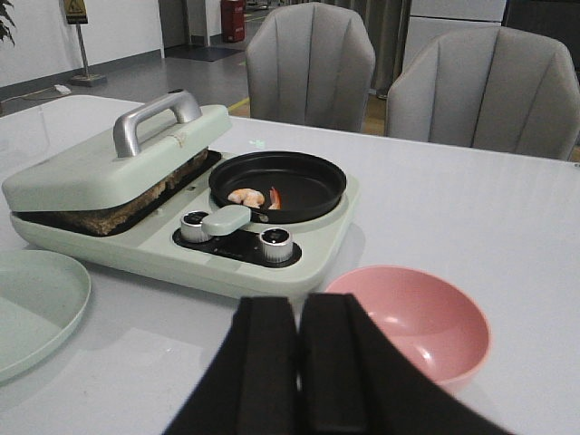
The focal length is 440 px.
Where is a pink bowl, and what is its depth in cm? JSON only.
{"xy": [433, 323], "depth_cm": 39.7}
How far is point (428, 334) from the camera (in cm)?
39.7
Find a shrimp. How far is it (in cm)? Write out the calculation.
Position in the image: (248, 197)
Edges: (231, 192), (264, 201)
Span in pixels = sqrt((264 - 231)^2 + (201 - 192)^2) = 34 px
Actual span: about 4.0 cm
Depth = focal length * actual span / span in pixels = 440 * 4.0 / 34 = 51.8 cm
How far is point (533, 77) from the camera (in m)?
1.14
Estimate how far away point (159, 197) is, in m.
0.51
